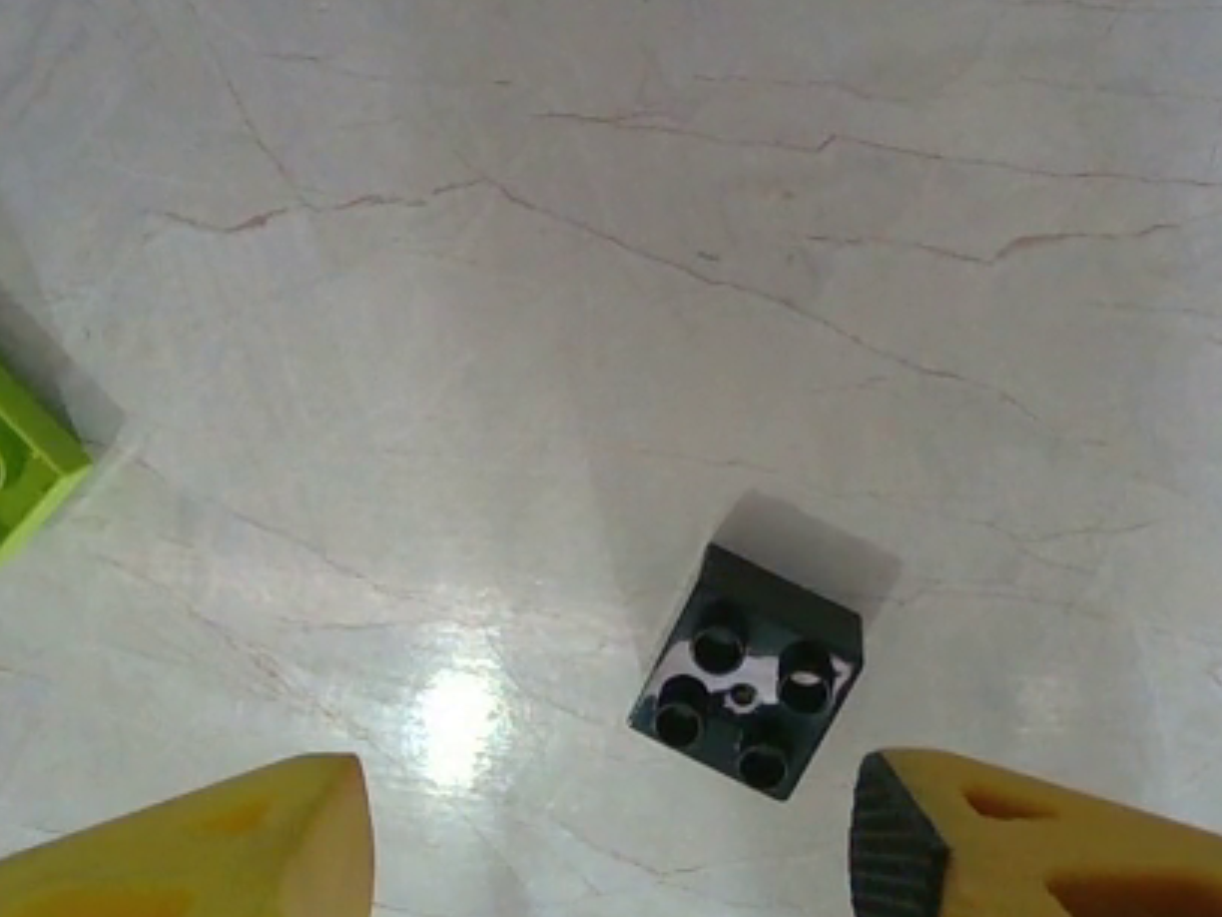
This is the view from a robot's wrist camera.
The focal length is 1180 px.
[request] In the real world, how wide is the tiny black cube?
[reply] about 3.1 cm
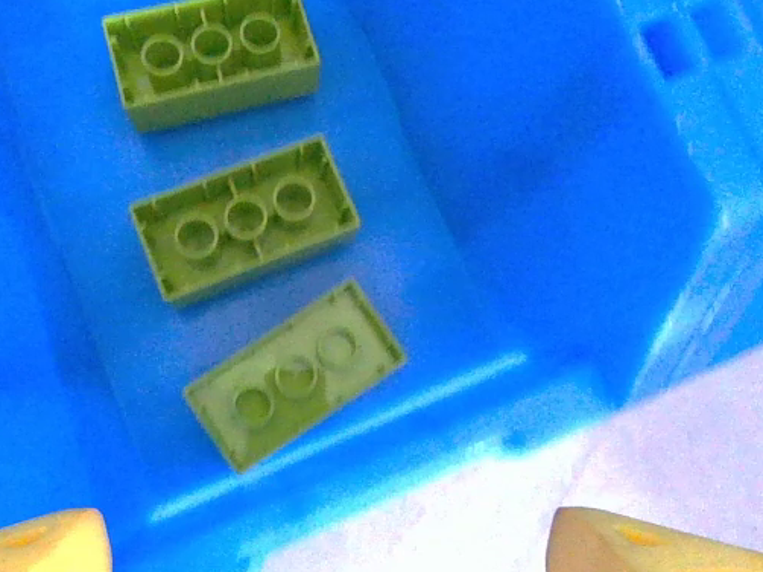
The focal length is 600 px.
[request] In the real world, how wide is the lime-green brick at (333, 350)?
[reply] about 3.1 cm
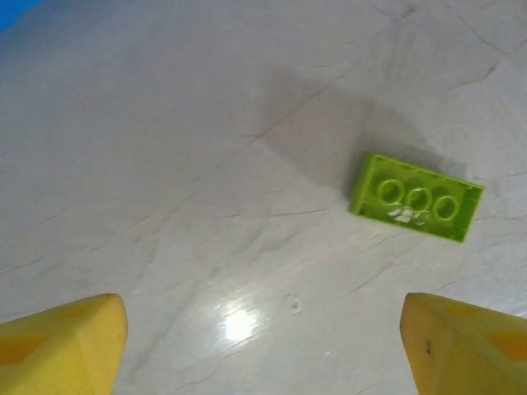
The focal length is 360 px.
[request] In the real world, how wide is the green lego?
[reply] about 3.0 cm
